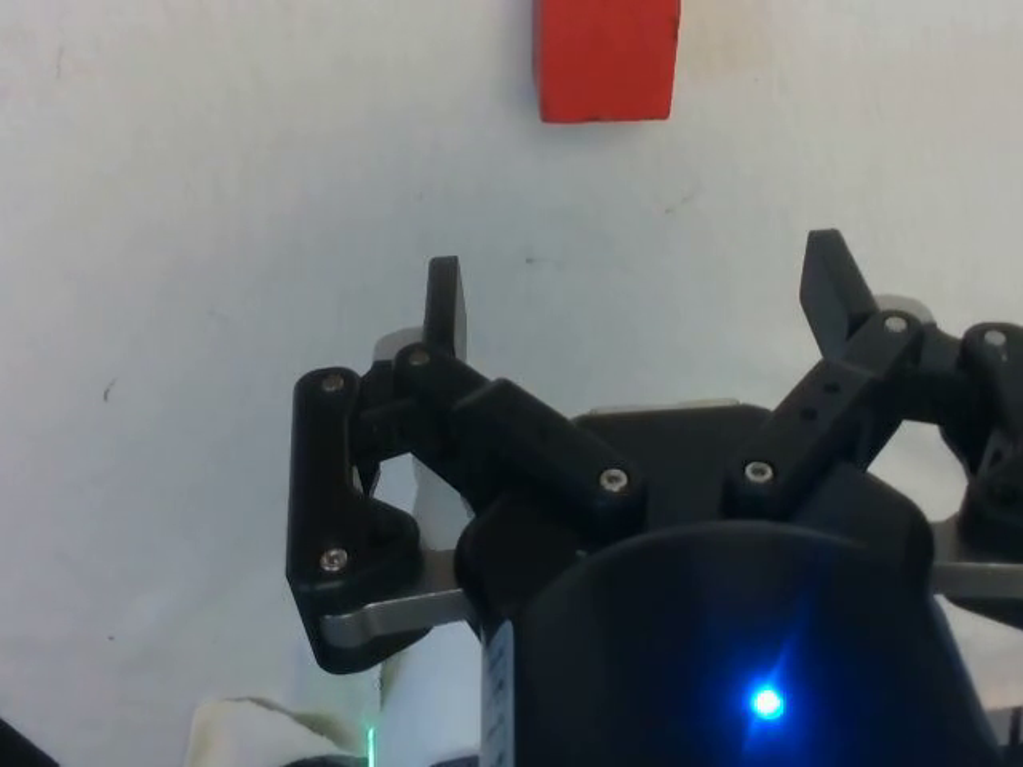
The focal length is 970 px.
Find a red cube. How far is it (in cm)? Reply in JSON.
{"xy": [601, 51], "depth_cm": 34.4}
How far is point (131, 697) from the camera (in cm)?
68.2
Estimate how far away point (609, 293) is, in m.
0.474
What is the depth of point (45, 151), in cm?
41.3
